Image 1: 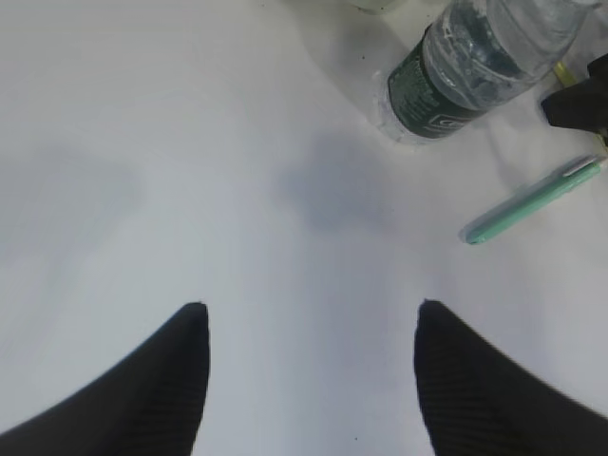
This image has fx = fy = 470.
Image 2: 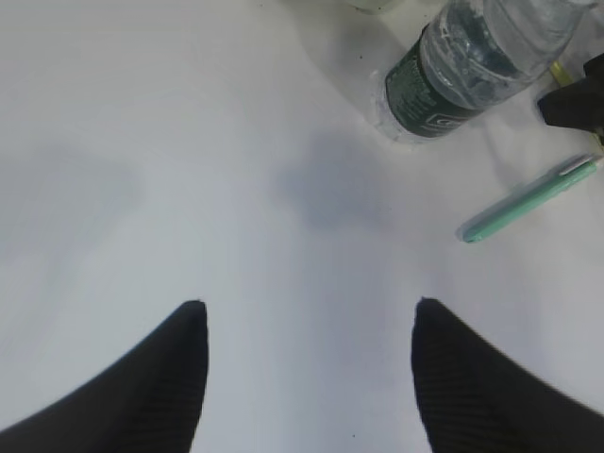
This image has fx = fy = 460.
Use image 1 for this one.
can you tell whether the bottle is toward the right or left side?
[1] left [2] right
2
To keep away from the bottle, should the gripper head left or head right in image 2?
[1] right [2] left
2
